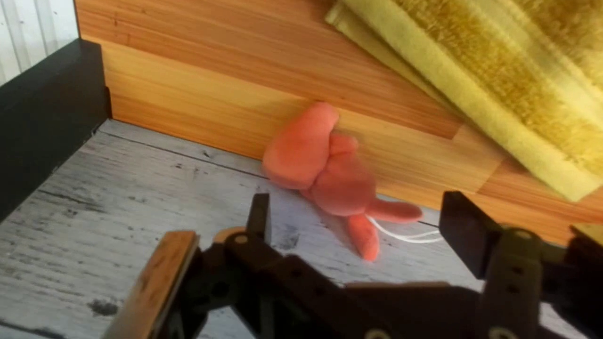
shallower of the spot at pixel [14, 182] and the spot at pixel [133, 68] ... The spot at pixel [14, 182]
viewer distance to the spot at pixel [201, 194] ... 18.2 centimetres
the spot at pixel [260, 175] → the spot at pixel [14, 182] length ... 11.3 centimetres
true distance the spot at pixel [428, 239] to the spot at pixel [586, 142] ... 8.5 centimetres
